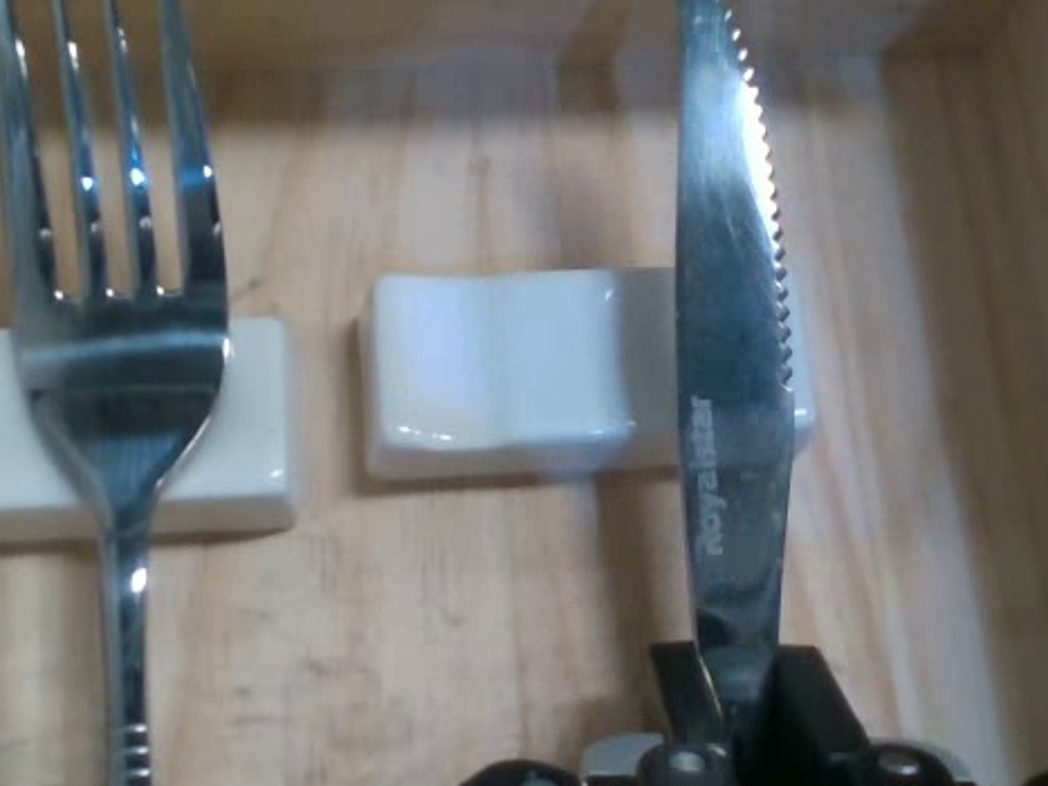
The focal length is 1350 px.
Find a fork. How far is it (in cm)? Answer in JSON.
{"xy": [117, 367], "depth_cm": 20.6}
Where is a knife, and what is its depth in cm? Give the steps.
Position in the image: (730, 311)
Edges: (679, 357), (789, 355)
Span in the image = sqrt((789 - 679)^2 + (357 - 355)^2) = 110 px
Real span ≈ 1.5 cm
Distance from the camera = focal length * real span / span in the image = 1350 * 1.5 / 110 = 18.4 cm
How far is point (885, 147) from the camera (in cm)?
25.8
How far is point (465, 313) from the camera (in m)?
0.221
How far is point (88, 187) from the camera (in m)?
0.207
